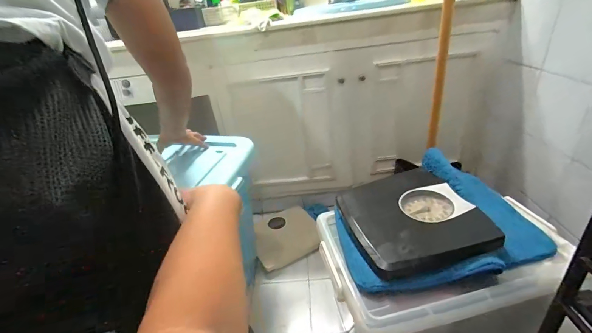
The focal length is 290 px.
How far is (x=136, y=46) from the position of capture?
0.538 meters

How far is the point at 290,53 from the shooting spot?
102.9cm

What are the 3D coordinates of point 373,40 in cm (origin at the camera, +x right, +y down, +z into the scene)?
(25.9, -42.1, 97.6)

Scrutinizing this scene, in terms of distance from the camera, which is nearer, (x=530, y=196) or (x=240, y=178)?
(x=240, y=178)

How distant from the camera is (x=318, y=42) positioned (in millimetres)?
1000

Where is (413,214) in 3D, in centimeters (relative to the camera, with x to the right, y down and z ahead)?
(29.5, 12.1, 73.6)

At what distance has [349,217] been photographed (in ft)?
2.425

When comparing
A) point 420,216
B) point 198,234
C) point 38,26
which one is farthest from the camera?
point 420,216

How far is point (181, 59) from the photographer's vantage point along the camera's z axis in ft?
2.011

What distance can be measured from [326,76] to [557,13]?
66.5 cm

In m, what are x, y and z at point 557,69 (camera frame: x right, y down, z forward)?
(0.748, -0.278, 0.836)

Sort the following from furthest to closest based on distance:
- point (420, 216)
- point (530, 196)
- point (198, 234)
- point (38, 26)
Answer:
point (530, 196) → point (420, 216) → point (198, 234) → point (38, 26)

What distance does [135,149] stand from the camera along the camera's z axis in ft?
0.976

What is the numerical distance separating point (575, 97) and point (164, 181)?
3.413 ft

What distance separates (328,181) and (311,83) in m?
0.405

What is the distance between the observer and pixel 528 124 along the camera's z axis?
953 mm

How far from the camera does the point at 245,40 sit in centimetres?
99.5

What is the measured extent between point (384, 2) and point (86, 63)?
1.133 m

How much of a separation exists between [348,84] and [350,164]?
0.311 metres

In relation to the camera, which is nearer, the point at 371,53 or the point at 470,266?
the point at 470,266

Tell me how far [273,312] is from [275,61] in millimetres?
858

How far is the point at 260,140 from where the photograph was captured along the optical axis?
1225 mm
